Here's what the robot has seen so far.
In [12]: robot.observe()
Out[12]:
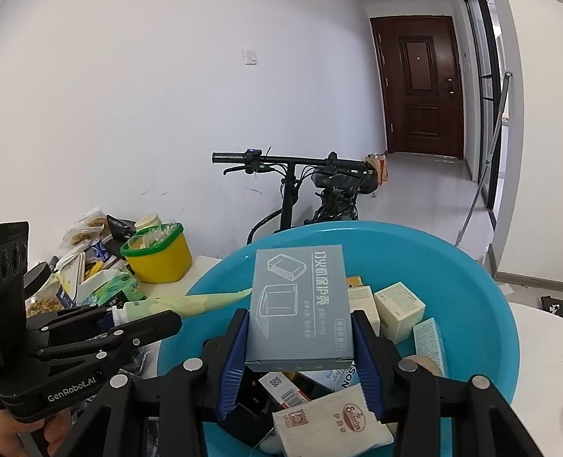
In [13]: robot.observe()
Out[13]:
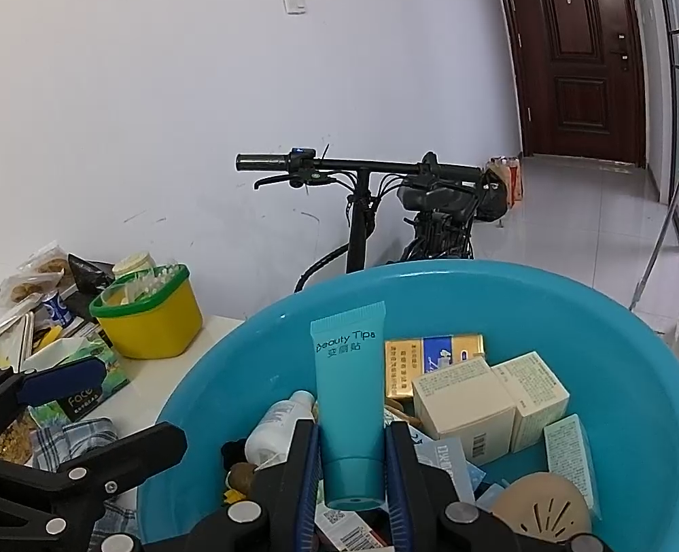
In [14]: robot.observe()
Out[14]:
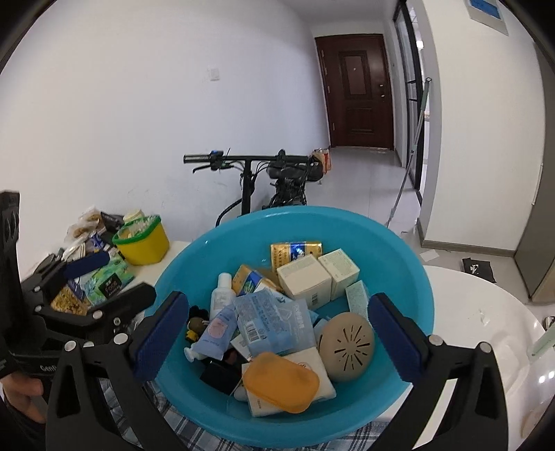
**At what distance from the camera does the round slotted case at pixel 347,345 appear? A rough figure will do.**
19 centimeters

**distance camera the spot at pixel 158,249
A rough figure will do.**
46 centimeters

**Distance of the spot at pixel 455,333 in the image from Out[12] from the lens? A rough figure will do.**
21 centimeters

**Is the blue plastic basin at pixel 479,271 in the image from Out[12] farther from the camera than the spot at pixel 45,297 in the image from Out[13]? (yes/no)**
no

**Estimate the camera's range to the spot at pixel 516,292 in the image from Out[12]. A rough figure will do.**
99 centimeters

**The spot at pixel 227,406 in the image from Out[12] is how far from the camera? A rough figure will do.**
7 centimeters

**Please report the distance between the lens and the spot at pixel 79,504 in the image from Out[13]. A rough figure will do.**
10 centimeters

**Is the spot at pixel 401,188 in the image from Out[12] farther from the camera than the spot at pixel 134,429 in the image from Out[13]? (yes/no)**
yes

